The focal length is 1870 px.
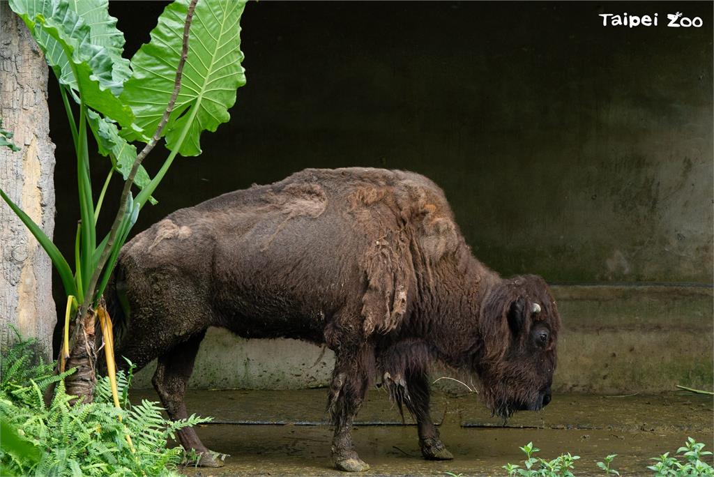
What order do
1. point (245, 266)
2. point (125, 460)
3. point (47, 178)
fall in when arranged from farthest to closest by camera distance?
point (245, 266) → point (47, 178) → point (125, 460)

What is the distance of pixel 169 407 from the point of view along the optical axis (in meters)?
11.1

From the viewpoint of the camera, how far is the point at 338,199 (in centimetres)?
1127

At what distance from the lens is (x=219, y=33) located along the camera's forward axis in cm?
873

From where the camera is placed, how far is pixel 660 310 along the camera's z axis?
15969 mm

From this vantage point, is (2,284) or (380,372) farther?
(380,372)

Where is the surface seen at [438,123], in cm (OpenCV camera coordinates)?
(71, -100, 1611)

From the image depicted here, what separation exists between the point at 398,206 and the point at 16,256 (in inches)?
127

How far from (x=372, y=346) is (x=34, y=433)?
4.01m

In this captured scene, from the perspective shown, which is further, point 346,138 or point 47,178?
point 346,138

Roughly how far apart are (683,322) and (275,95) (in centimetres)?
400

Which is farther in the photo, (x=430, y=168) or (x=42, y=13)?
(x=430, y=168)

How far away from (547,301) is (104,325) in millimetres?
3828

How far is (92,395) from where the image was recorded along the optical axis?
26.5 ft

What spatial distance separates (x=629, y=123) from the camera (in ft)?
52.6

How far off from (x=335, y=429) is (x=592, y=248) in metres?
5.85

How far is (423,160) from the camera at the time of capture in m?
16.1

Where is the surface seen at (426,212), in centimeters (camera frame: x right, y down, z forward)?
(42, -16, 1123)

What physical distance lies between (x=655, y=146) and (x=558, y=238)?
1.14 metres

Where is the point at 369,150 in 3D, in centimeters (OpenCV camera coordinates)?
(11, -76, 1612)

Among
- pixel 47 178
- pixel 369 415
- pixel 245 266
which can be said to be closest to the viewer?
pixel 47 178

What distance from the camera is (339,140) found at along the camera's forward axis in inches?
634

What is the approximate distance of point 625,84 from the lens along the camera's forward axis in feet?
52.5
